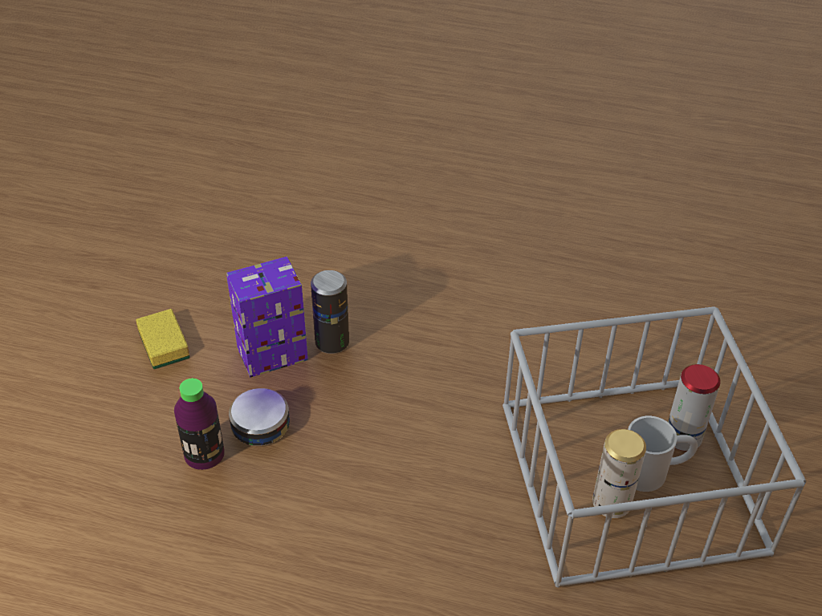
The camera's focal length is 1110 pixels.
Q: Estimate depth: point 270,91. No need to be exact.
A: 2.2 m
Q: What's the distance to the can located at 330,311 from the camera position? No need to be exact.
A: 1.6 m
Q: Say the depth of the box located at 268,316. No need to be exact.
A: 1.6 m
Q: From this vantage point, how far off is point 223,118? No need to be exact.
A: 2.1 m
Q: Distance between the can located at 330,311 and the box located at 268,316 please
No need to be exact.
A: 0.1 m
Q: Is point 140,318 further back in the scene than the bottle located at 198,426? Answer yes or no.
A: yes
